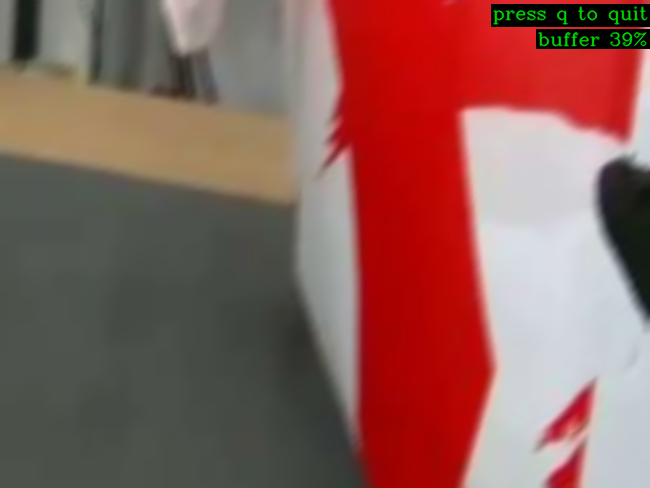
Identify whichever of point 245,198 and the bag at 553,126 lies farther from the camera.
point 245,198
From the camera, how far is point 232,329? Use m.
0.425
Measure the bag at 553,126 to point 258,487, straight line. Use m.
0.174
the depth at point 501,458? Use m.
0.220
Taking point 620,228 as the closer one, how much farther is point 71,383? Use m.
0.222
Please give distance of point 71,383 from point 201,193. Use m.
0.246
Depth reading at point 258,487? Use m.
0.325
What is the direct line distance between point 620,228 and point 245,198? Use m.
0.478
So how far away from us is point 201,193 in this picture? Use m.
0.585
